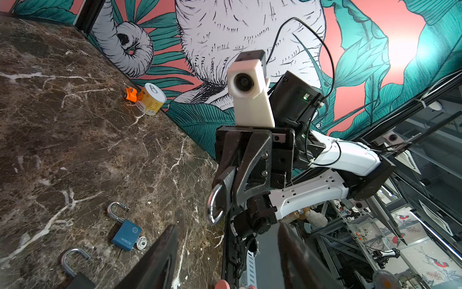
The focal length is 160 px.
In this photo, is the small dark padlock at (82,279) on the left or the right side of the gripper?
left

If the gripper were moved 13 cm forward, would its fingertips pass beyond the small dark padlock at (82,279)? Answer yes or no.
yes

